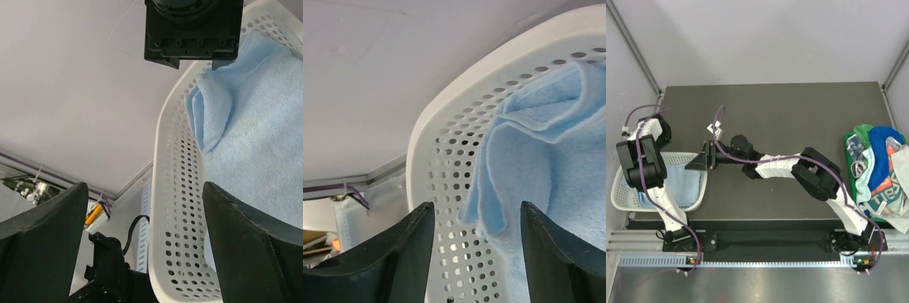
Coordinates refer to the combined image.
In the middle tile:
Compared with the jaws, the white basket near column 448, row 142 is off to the left.
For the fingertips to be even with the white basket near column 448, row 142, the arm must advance 11 centimeters.
